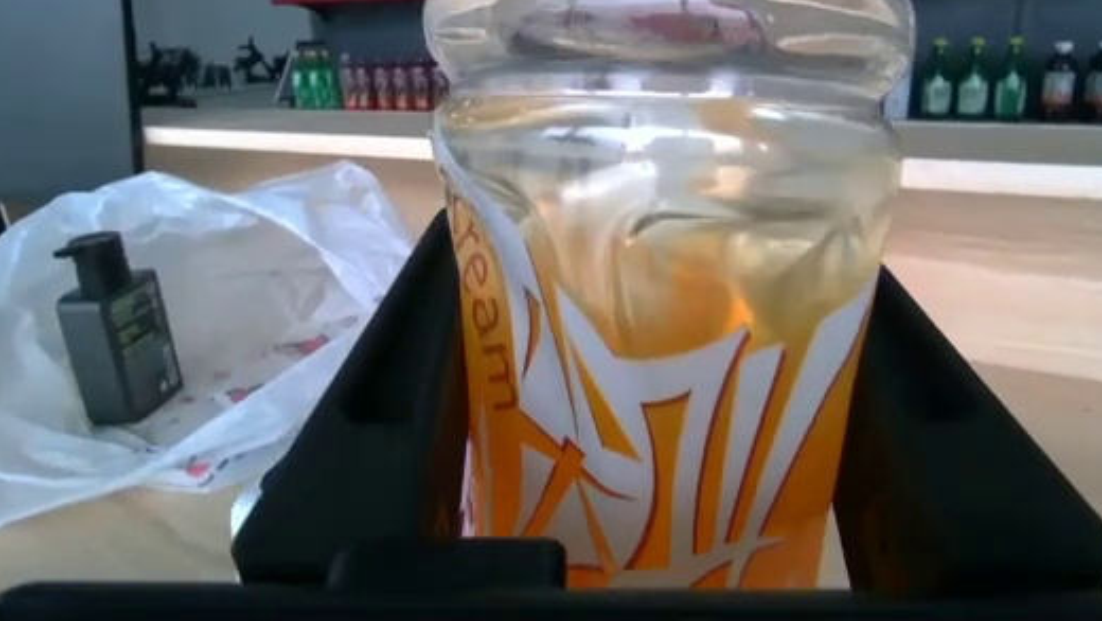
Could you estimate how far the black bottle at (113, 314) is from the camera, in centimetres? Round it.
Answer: The depth is 51 centimetres.
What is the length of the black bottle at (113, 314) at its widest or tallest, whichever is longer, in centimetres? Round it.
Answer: Looks like 15 centimetres.
